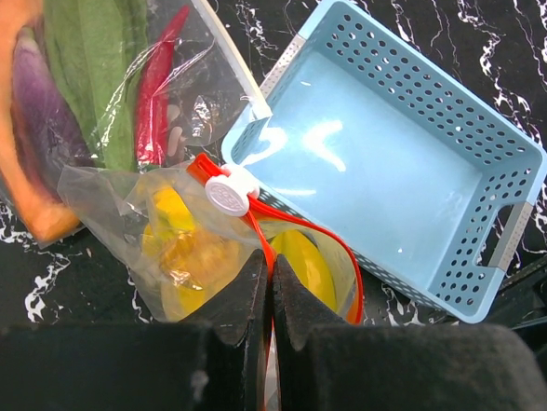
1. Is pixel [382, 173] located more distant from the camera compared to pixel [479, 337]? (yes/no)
yes
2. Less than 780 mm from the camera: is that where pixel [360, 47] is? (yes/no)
yes
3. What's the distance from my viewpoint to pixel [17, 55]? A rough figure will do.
324 mm
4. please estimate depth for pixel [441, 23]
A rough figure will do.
486 mm
